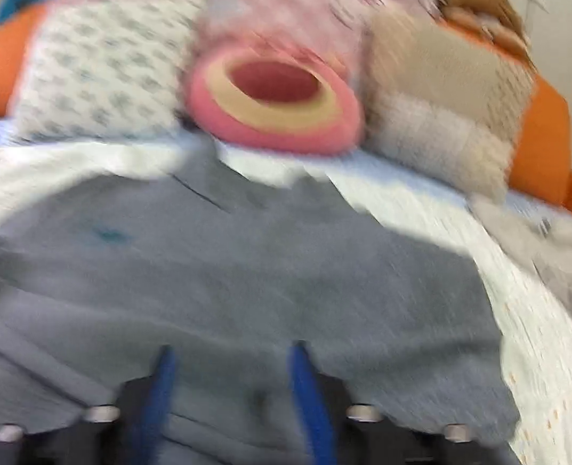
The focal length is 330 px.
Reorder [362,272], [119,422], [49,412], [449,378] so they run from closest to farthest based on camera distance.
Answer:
[119,422] → [49,412] → [449,378] → [362,272]

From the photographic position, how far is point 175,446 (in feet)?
0.338

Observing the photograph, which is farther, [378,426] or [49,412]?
[49,412]

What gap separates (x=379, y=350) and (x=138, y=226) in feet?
0.630

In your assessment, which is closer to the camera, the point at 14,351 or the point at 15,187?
the point at 14,351

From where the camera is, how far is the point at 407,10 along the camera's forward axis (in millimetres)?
701

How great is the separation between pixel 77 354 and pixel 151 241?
0.109 metres

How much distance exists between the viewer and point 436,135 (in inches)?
23.58

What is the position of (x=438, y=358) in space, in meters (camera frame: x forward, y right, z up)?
(0.153, 0.084, -0.064)

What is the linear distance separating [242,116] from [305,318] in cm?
45.4

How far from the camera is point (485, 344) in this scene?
0.524ft

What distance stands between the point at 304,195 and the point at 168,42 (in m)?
0.489

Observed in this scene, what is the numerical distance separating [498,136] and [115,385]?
2.434 feet

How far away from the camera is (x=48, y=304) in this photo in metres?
0.145

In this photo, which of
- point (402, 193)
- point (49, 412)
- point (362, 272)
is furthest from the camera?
point (402, 193)

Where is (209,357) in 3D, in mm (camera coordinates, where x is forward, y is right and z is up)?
(146, -36, -59)

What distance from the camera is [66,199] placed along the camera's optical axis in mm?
256

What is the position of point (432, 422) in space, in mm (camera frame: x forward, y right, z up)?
(126, 73, -86)

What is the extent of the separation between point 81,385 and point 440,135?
0.684 metres

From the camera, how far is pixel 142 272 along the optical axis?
0.621ft

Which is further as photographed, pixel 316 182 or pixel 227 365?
pixel 316 182

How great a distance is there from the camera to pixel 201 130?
619 mm

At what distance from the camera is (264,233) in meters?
0.266
